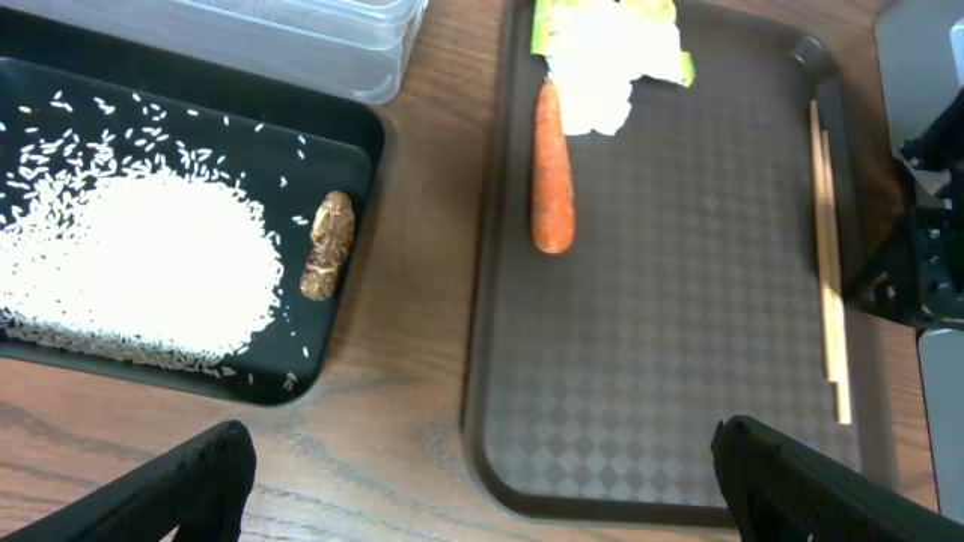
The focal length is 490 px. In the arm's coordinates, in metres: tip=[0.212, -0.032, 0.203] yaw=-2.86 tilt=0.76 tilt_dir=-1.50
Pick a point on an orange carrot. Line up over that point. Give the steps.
Orange carrot: pixel (553, 205)
Where the gripper would land: (413, 423)
Gap right in the image ≈ 0.081 m
Gap up in the image ≈ 0.137 m
Image right, in the arm's axes = (cos(yaw), sin(yaw)) = (cos(-2.86), sin(-2.86)) = (-0.961, -0.278)
Image up, in the arm's axes = (-sin(yaw), cos(yaw)) = (0.278, -0.961)
Move = gap right × image right + gap up × image up = 0.081 × (-0.961, -0.278) + 0.137 × (0.278, -0.961) = (-0.040, -0.154) m
Goal = tip + move = (0.212, -0.032) + (-0.040, -0.154) = (0.172, -0.186) m
Distance to move = √((-0.040)² + (-0.154)²) = 0.159 m
Lined up to begin with (within 0.02 m)? 0.159 ≥ 0.02, so no
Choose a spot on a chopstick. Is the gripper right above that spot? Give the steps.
Chopstick: pixel (829, 243)
Where the gripper would land: (413, 423)
Gap right in the image ≈ 0.321 m
Gap up in the image ≈ 0.139 m
Image right, in the arm's axes = (cos(yaw), sin(yaw)) = (cos(-2.86), sin(-2.86)) = (-0.961, -0.278)
Image up, in the arm's axes = (-sin(yaw), cos(yaw)) = (0.278, -0.961)
Move = gap right × image right + gap up × image up = 0.321 × (-0.961, -0.278) + 0.139 × (0.278, -0.961) = (-0.270, -0.223) m
Goal = tip + move = (0.212, -0.032) + (-0.270, -0.223) = (-0.058, -0.255) m
Distance to move = √((-0.270)² + (-0.223)²) = 0.350 m
Lined up (within 0.02 m)? 0.350 ≥ 0.02, so no
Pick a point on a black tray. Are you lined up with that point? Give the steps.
Black tray: pixel (57, 57)
Where the gripper would land: (413, 423)
Gap right in the image ≈ -0.238 m
Gap up in the image ≈ 0.222 m
Image right, in the arm's axes = (cos(yaw), sin(yaw)) = (cos(-2.86), sin(-2.86)) = (-0.961, -0.278)
Image up, in the arm's axes = (-sin(yaw), cos(yaw)) = (0.278, -0.961)
Move = gap right × image right + gap up × image up = -0.238 × (-0.961, -0.278) + 0.222 × (0.278, -0.961) = (0.290, -0.147) m
Goal = tip + move = (0.212, -0.032) + (0.290, -0.147) = (0.502, -0.179) m
Distance to move = √(0.290² + (-0.147)²) = 0.325 m
Lined up (within 0.02 m)? 0.325 ≥ 0.02, so no
